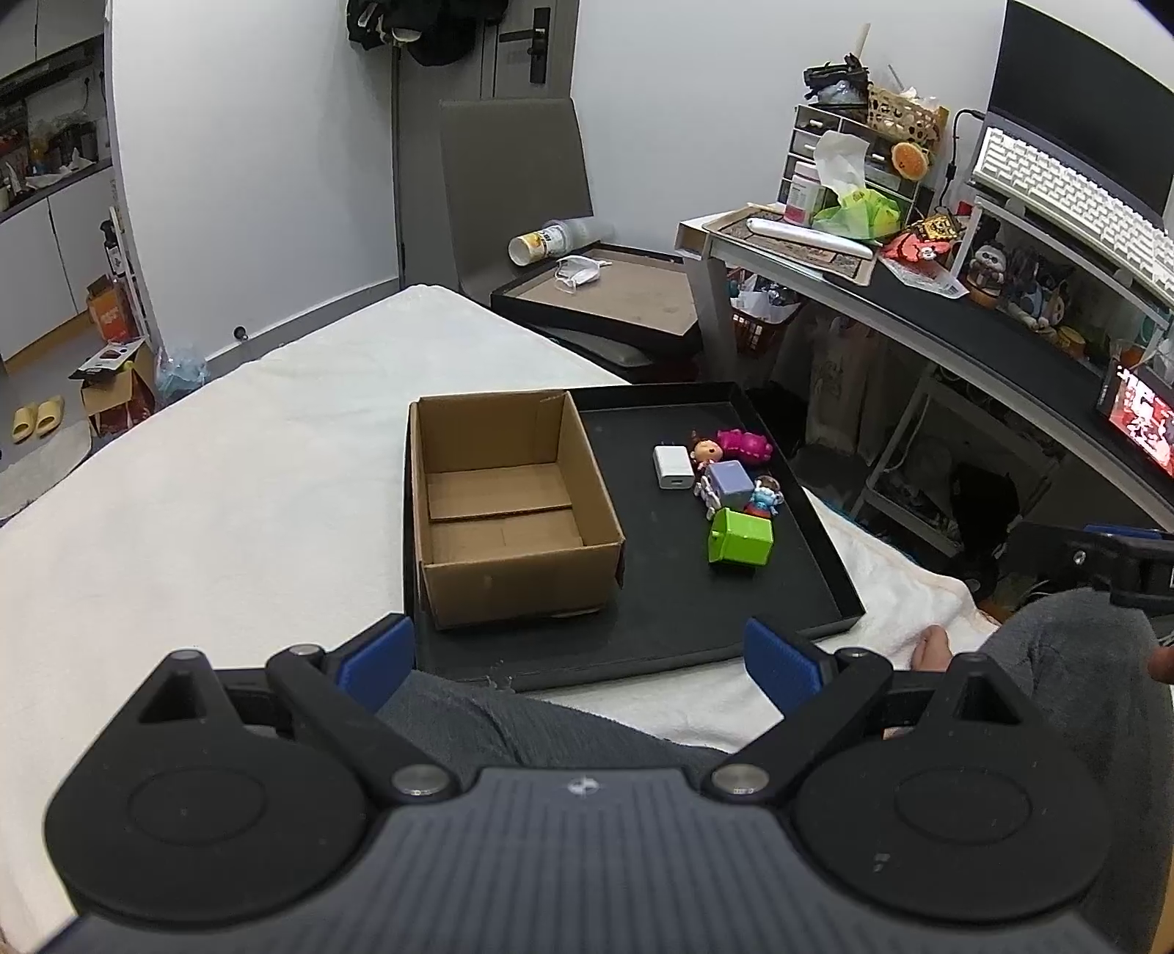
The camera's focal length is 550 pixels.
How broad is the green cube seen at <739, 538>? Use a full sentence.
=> The width across the green cube seen at <739, 538> works out to 6.1cm.
